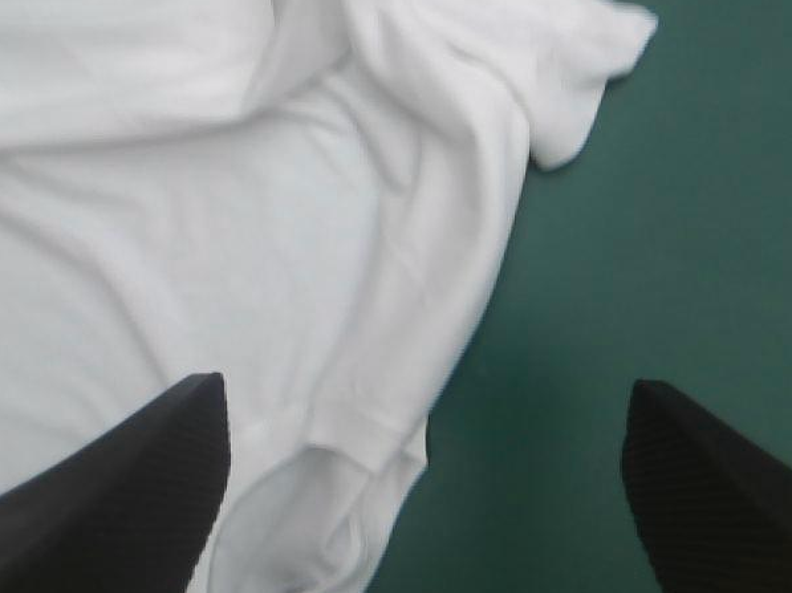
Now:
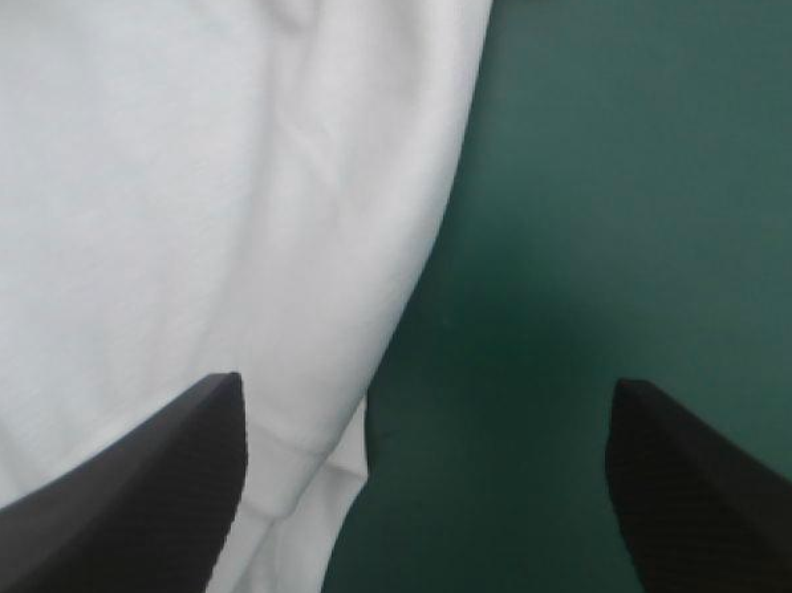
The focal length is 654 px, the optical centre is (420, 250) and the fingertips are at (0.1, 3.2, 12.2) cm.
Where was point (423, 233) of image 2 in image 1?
[477, 310]
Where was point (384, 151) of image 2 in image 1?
[454, 264]
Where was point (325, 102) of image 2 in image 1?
[417, 234]
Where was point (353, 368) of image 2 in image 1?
[429, 387]
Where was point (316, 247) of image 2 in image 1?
[406, 318]
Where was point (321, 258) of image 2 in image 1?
[409, 324]
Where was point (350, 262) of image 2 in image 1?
[429, 327]
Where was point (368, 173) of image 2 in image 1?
[443, 276]
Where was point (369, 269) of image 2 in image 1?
[441, 332]
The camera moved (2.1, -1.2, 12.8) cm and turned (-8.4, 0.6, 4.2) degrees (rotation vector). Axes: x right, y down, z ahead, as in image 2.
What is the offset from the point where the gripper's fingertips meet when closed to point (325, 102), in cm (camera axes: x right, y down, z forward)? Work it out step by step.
In image 1: (417, 234)
Lens distortion: small
Corrected for the turn = (417, 234) rotated by (8.4, -0.6, -4.2) degrees = (405, 138)
Parallax in x = 405 - 325 = 80 px
Pixels from centre = 405 - 420 = -15 px
Depth = (focal length * move right - pixels from centre * move ahead) / parallax = (654 * 2.1 - (-15) * 12.8) / 80 = (1373.4 - (-192)) / 80 = 1565.4 / 80 = 19.6 cm
Right of the camera = (x - centre x) * depth / focal length = (325 - 420) * 19.6 / 654 = -2.8 cm
Down from the camera = (y - centre y) * depth / focal length = (102 - 250) * 19.6 / 654 = -4.4 cm
From the fingertips = (right, down, depth) - fingertips = (-2.8, -4.4, 19.6) - (0.1, 3.2, 12.2) = (-2.9, -7.6, 7.4) cm
Between the fingers? no
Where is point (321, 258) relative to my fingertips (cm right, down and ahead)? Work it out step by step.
In image 1: (409, 324)
Lens distortion: small
Corrected for the turn = (409, 324) rotated by (8.4, -0.6, -4.2) degrees = (404, 229)
Parallax in x = 404 - 321 = 83 px
Pixels from centre = 404 - 420 = -16 px
Depth = (focal length * move right - pixels from centre * move ahead) / parallax = (654 * 2.1 - (-16) * 12.8) / 83 = (1373.4 - (-204.8)) / 83 = 1578.2 / 83 = 19.0 cm
Right of the camera = (x - centre x) * depth / focal length = (321 - 420) * 19.0 / 654 = -2.9 cm
Down from the camera = (y - centre y) * depth / focal length = (258 - 250) * 19.0 / 654 = 0.2 cm
From the fingertips = (right, down, depth) - fingertips = (-2.9, 0.2, 19.0) - (0.1, 3.2, 12.2) = (-3.0, -3.0, 6.8) cm
Between the fingers? no
